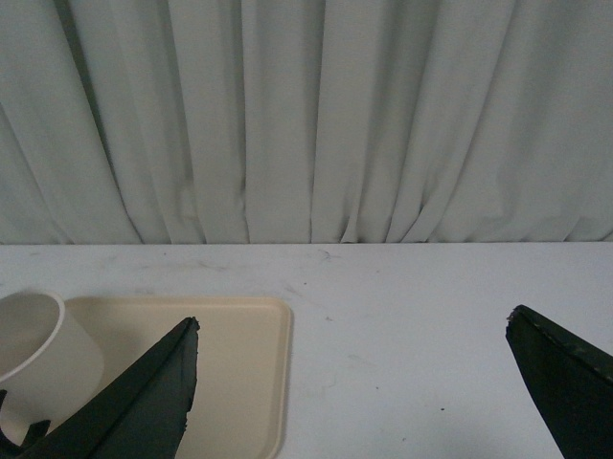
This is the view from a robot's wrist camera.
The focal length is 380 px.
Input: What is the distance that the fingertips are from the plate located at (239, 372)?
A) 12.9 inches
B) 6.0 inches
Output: A
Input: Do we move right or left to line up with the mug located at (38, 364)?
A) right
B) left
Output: B
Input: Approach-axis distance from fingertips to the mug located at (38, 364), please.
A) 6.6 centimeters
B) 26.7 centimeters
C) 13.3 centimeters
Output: C
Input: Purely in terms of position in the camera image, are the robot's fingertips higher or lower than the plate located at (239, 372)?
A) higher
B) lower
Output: A
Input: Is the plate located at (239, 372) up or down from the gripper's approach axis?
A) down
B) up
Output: A
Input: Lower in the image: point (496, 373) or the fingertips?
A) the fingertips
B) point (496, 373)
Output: B
